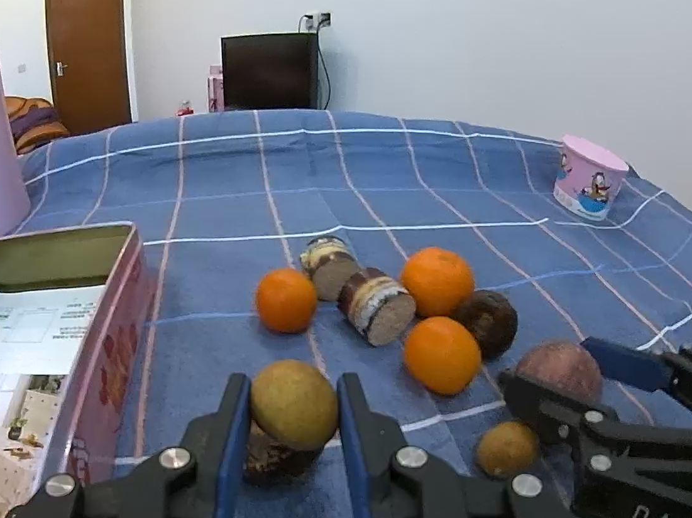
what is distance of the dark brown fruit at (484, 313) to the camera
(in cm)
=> Around 18.5 centimetres
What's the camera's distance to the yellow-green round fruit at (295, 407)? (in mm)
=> Around 102 millimetres
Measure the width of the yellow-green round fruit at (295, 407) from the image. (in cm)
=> Around 2.8 centimetres
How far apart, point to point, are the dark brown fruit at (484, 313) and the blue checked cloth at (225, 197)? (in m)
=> Around 0.265 metres
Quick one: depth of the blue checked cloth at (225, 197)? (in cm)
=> Around 36.4 centimetres
